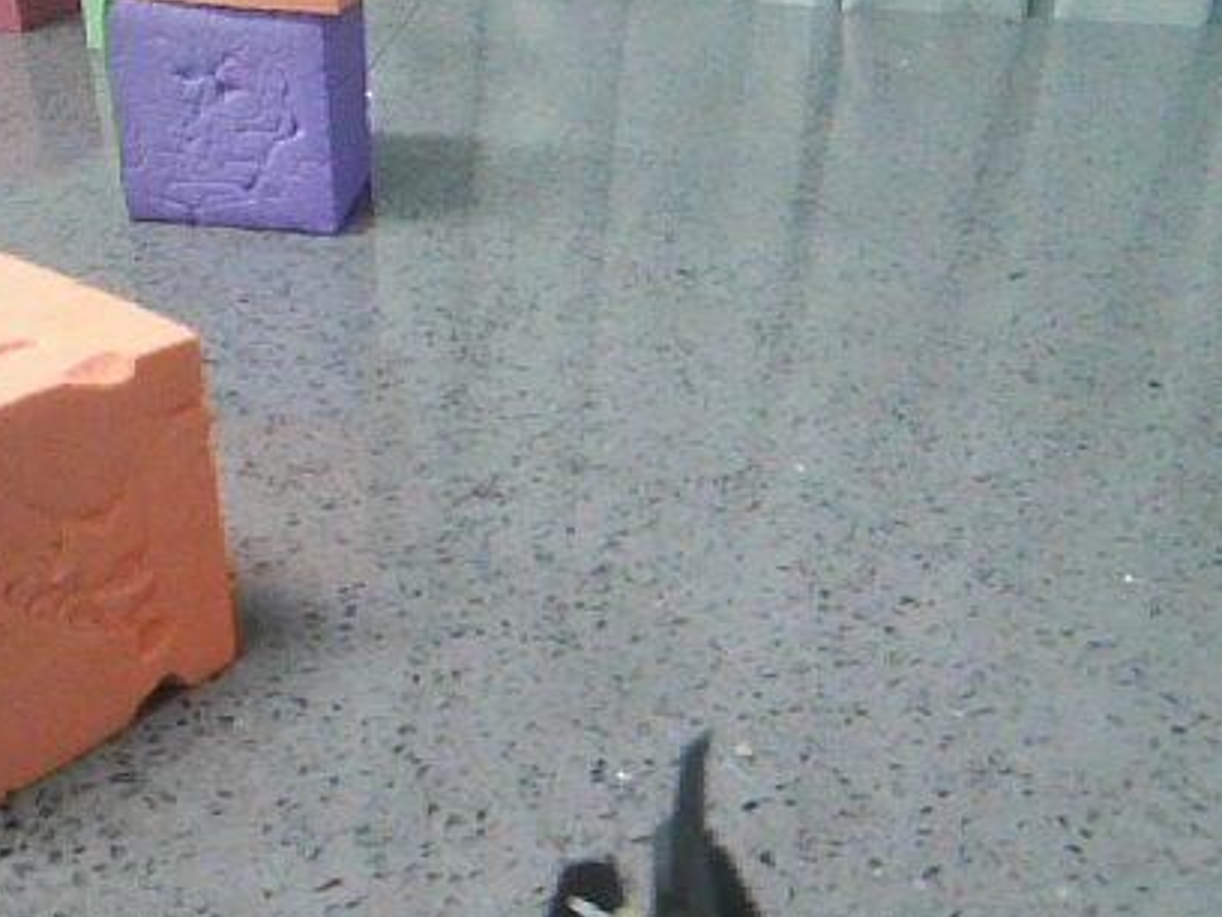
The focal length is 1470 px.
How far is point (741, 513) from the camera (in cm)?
29.7
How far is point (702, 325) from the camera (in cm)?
38.0
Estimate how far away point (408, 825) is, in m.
0.22
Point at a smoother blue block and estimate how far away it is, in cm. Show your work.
Pixel: (235, 103)
Opposite edges: (119, 108), (367, 121)
Span in the image = √((367 - 119)² + (121 - 108)²) = 248 px
Actual span ≈ 6.8 cm
Distance = focal length · actual span / span in the image = 1470 · 6.8 / 248 = 40.3 cm
